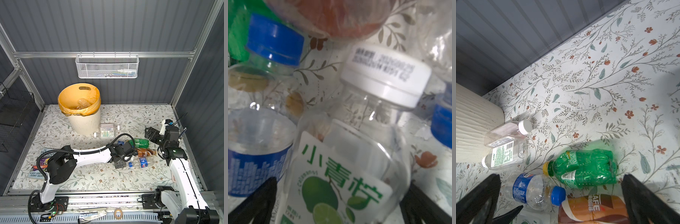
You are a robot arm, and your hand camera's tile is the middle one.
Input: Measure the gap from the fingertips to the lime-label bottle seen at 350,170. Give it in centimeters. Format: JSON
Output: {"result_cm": 4}
